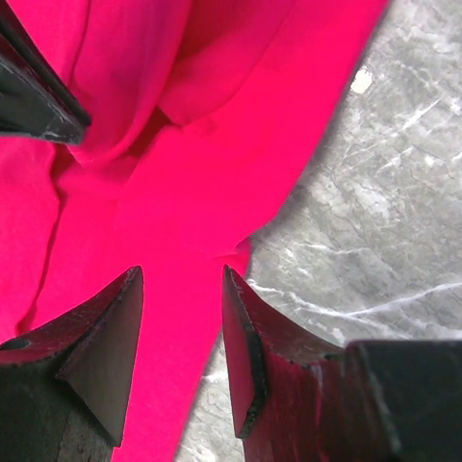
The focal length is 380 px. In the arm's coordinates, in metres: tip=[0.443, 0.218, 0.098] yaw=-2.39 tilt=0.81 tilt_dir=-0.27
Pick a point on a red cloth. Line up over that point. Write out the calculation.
Red cloth: pixel (211, 96)
Where the gripper would land: (235, 245)
Error right in the picture ≈ -0.019 m
Error up in the picture ≈ 0.076 m
Picture right, in the arm's axes = (cos(yaw), sin(yaw)) = (cos(-2.39), sin(-2.39)) = (-0.731, -0.683)
Picture up, in the arm's axes = (-sin(yaw), cos(yaw)) = (0.683, -0.731)
Move = error right × picture right + error up × picture up = -0.019 × (-0.731, -0.683) + 0.076 × (0.683, -0.731) = (0.066, -0.043) m
Goal = tip + move = (0.443, 0.218) + (0.066, -0.043) = (0.509, 0.175) m
Distance to move = √(0.066² + (-0.043)²) = 0.079 m
Already lined up (within 0.02 m)? 0.079 ≥ 0.02, so no
